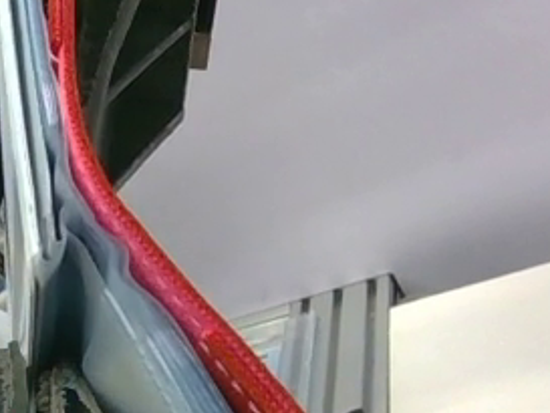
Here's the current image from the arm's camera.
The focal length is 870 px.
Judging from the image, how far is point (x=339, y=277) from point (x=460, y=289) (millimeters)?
I'd say 106mm.

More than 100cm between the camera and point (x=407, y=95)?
No

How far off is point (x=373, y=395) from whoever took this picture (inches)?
Maybe 25.9in.

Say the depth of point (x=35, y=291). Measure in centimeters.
Depth: 11.6cm.

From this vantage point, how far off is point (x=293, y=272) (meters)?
Approximately 0.785m.

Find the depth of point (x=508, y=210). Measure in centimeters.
About 72.9cm from the camera.

